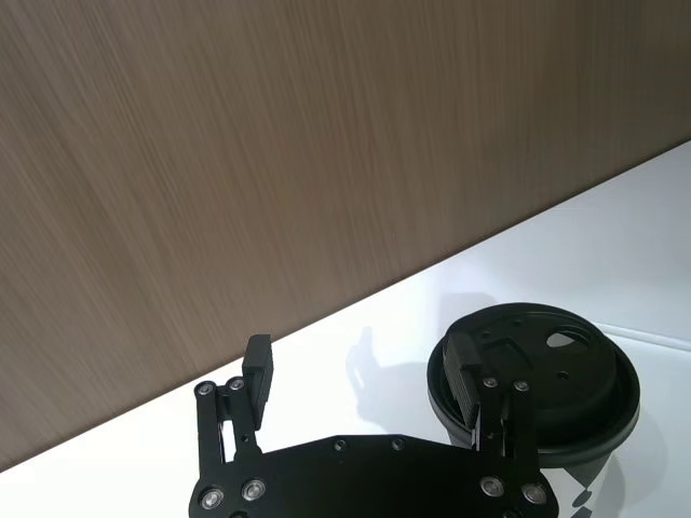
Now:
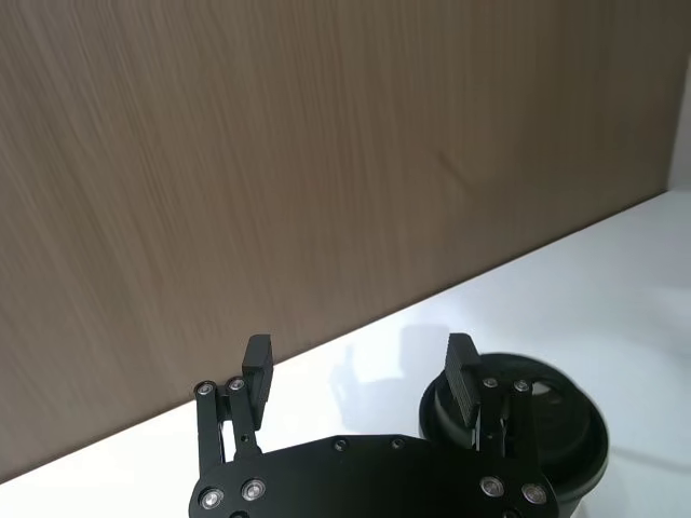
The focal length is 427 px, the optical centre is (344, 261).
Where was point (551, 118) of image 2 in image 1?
[576, 53]
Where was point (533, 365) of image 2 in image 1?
[558, 316]
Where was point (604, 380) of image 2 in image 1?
[641, 332]
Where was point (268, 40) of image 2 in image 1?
out of view
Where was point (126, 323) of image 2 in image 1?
[136, 296]
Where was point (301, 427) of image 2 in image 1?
[318, 394]
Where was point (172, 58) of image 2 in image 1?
[153, 14]
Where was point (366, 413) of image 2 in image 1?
[384, 377]
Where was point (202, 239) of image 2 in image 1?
[205, 206]
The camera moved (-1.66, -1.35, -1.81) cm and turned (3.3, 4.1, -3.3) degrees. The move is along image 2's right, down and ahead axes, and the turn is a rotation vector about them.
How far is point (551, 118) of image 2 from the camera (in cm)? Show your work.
In image 1: (576, 53)
Lens distortion: small
Corrected for the turn = (576, 53) rotated by (-3.3, -4.1, 3.3) degrees = (543, 101)
Parallax in y = 101 − 118 = -17 px
Pixels from centre = 101 − 261 = -160 px
Depth = (focal length × move down − pixels from centre × move ahead) ÷ parallax = (427 × (-1.35) − (-160) × (-1.81)) ÷ (-17) = (-576.45 − 289.6) ÷ (-17) = -866.05 ÷ (-17) = 50.9 cm
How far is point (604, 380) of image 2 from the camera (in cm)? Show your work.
In image 1: (641, 332)
Lens distortion: small
Corrected for the turn = (641, 332) rotated by (-3.3, -4.1, 3.3) degrees = (596, 369)
Parallax in y = 369 − 380 = -11 px
Pixels from centre = 369 − 261 = 108 px
Depth = (focal length × move down − pixels from centre × move ahead) ÷ parallax = (427 × (-1.35) − 108 × (-1.81)) ÷ (-11) = (-576.45 − (-195.48)) ÷ (-11) = -380.97 ÷ (-11) = 34.6 cm
